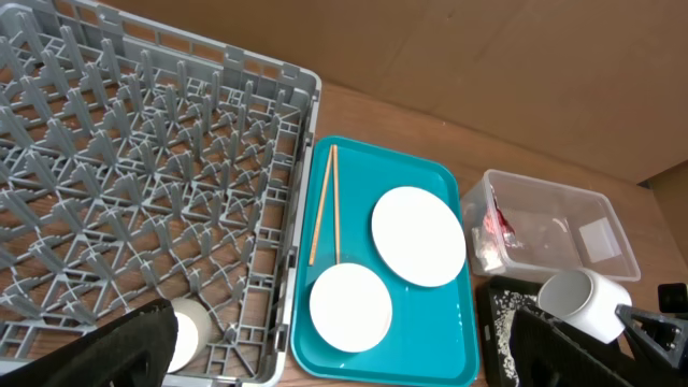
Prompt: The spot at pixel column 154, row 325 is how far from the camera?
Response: It's about 85 millimetres away.

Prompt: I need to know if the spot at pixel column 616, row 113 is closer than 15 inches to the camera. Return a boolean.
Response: False

